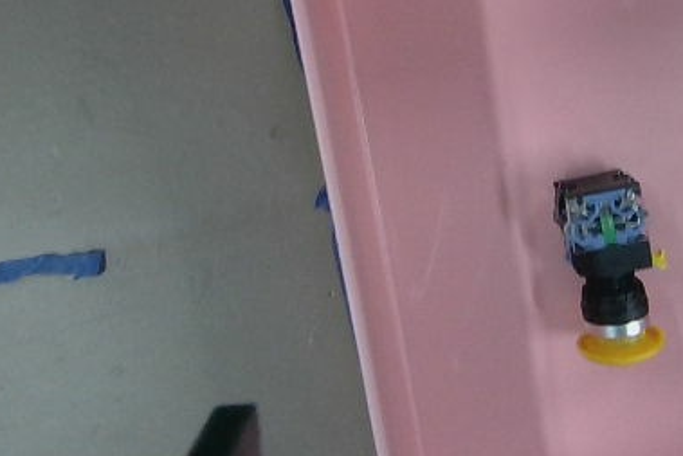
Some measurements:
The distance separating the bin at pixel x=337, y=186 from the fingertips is 123 millimeters.
